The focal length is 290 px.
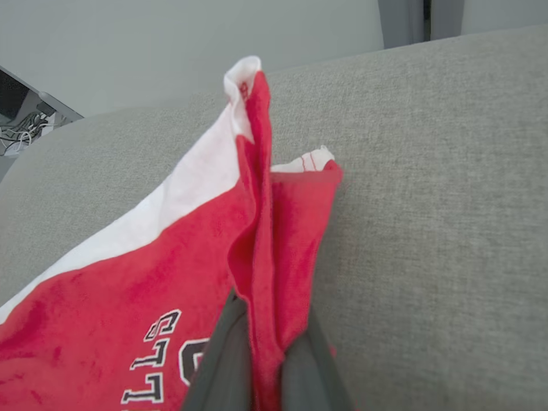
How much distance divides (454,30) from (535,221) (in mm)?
401

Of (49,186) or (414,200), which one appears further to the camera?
(49,186)

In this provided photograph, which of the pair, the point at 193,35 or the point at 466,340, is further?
the point at 193,35

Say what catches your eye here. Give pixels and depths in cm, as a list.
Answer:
- cushion [471,200]: 14.4 cm
- shorts [123,304]: 15.6 cm

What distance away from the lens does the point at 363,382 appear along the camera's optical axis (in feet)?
0.406

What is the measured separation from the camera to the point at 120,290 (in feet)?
0.518

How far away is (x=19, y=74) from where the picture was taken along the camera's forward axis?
2.399 ft

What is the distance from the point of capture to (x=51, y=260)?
251mm

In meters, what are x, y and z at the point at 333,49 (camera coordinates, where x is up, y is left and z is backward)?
(0.261, -0.099, -0.484)

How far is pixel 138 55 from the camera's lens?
23.65 inches

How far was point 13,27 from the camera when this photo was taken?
583 mm

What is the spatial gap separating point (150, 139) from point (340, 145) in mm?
203

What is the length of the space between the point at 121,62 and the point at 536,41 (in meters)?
0.715

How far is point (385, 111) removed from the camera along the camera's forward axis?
0.194 m

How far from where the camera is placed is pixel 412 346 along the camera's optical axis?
4.87 inches

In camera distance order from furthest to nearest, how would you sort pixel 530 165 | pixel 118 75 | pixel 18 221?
pixel 118 75, pixel 18 221, pixel 530 165

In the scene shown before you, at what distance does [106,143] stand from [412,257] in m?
0.343

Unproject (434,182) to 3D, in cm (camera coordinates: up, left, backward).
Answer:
(1.2, -8.5, -15.6)
